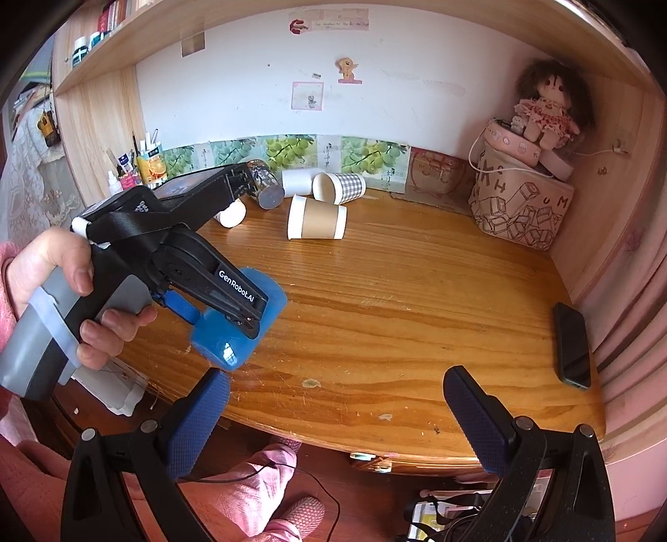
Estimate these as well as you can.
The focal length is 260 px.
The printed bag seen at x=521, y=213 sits 0.391 m from the camera.
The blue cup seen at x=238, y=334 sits 0.223 m from the camera.
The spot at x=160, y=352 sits 0.264 m from the camera.
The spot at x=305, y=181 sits 0.473 m from the camera.
